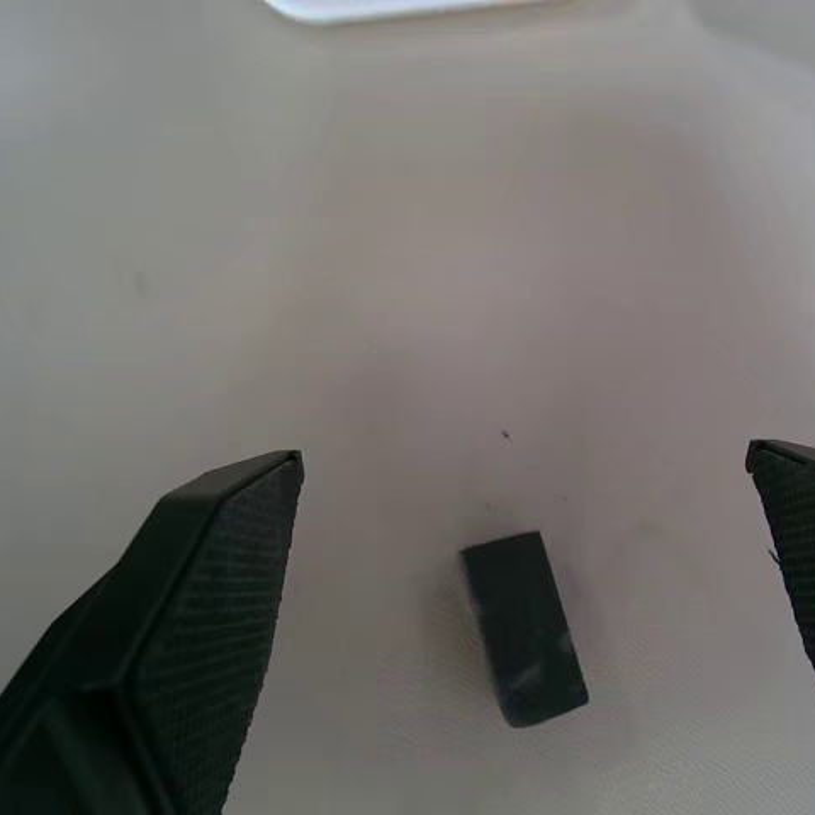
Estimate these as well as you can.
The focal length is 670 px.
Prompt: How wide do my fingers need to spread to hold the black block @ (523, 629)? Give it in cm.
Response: 1.5 cm

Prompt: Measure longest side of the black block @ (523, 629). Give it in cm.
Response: 3.0 cm

